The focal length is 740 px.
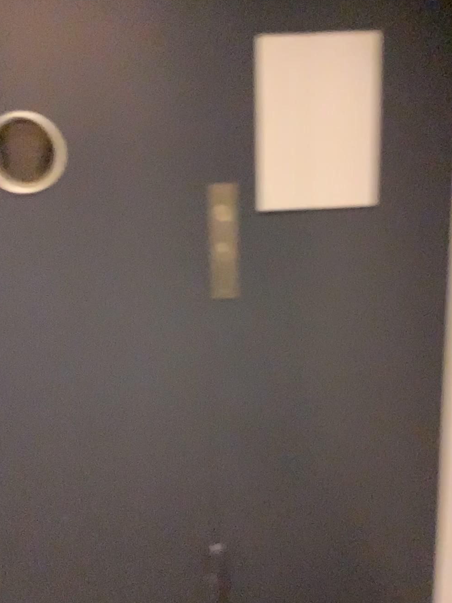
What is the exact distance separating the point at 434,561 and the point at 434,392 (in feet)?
1.61

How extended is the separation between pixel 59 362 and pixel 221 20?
946 mm

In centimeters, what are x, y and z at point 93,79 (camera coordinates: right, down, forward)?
(-32, -53, 178)

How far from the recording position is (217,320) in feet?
6.42

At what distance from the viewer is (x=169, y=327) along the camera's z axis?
6.37 feet

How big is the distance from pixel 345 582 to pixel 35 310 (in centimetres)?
122

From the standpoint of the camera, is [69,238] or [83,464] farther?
[83,464]

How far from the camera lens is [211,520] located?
209 cm

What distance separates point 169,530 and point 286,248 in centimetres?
86

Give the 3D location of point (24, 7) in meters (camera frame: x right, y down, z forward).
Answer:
(-0.47, -0.69, 1.72)

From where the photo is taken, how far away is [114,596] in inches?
82.8

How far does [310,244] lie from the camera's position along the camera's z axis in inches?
77.9

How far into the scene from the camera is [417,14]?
1.86 meters

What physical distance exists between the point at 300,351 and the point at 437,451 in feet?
1.49

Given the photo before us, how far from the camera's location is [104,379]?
1948 millimetres

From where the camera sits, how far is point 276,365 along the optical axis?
2005mm

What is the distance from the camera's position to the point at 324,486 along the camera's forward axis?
2122mm

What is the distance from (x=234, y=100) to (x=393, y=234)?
1.74ft

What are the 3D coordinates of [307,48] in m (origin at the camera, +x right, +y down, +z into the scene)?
(0.20, -0.62, 1.85)

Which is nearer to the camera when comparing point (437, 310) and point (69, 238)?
point (69, 238)
